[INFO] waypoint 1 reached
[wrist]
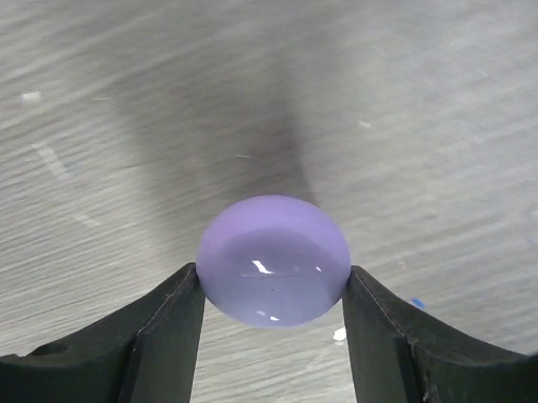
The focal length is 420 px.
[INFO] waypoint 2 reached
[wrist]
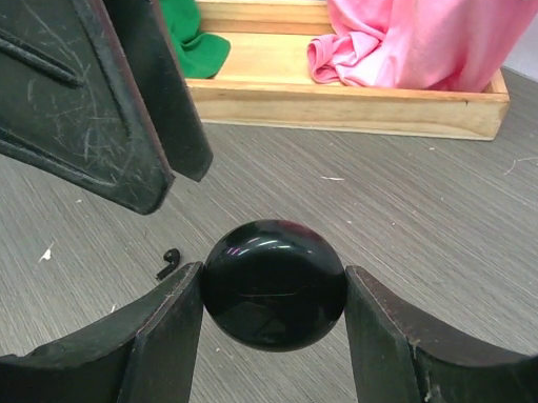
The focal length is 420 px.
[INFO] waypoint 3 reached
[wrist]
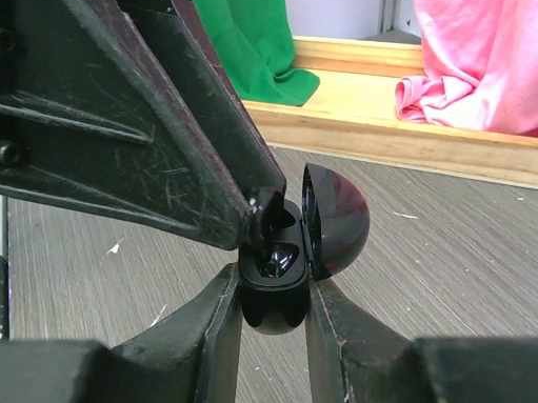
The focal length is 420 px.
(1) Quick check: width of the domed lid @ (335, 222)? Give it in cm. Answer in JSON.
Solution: {"result_cm": 1.8}
